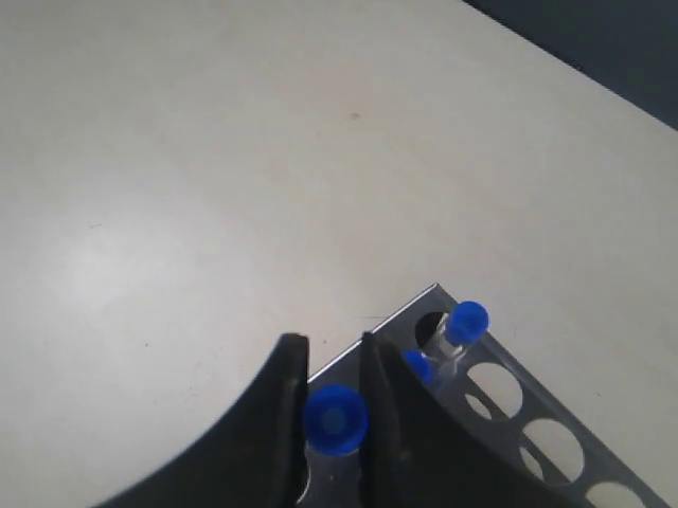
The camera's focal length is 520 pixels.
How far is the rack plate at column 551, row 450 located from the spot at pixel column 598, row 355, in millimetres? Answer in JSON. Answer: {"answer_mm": 135}
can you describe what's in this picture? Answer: a dark gripper reaches in from the bottom edge over a pale, slightly marked tabletop. below and to the right of it is a grey metal rack with round holes, and a few blue-capped items are at the rack or between the fingers. a dark area shows in the top right corner.
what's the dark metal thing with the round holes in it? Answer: a rack or holder plate
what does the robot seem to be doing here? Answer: moving a blue-capped vial at a rack
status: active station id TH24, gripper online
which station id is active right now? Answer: the active station id is TH24.
